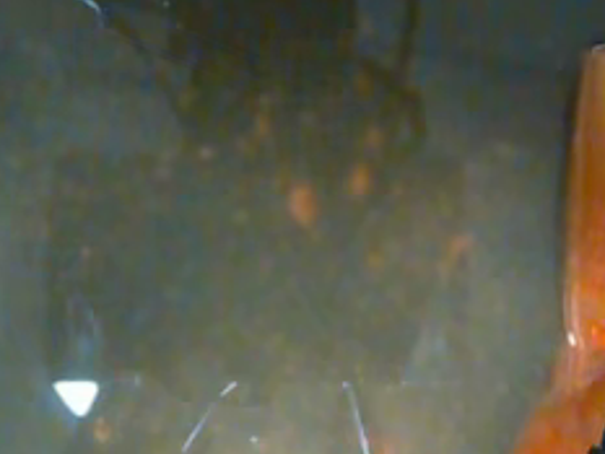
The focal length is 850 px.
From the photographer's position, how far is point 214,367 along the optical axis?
144 millimetres

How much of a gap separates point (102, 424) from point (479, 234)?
7.1 cm

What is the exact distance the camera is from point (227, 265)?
140 millimetres

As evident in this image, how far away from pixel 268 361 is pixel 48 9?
0.223ft

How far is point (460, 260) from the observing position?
0.141 metres

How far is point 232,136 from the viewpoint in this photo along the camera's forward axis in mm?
135

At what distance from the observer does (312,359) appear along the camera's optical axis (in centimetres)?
14.4

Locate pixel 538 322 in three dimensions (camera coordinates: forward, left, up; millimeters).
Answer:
(144, -39, -16)

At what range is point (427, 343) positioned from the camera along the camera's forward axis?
0.144 m

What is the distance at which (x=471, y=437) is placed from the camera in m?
0.149

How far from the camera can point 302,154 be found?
13.6 cm

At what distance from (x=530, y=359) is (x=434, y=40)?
56mm

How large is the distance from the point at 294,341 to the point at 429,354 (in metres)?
0.023

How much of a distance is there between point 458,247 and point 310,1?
4.7cm

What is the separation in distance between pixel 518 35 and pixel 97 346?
0.280 ft

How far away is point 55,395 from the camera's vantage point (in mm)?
144

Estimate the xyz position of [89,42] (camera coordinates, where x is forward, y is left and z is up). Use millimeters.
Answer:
(130, 34, 29)

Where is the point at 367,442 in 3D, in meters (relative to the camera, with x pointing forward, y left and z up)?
(0.148, -0.011, -0.037)
